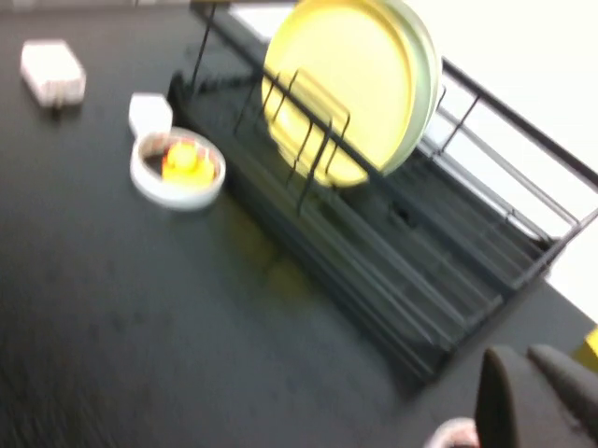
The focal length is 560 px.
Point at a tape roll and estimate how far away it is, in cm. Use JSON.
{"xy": [181, 198], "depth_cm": 53.9}
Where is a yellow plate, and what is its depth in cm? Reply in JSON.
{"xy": [341, 51], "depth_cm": 60.3}
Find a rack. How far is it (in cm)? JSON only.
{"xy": [420, 251], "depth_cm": 61.1}
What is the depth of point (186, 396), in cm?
40.9
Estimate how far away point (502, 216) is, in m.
0.724
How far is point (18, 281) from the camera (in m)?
0.426
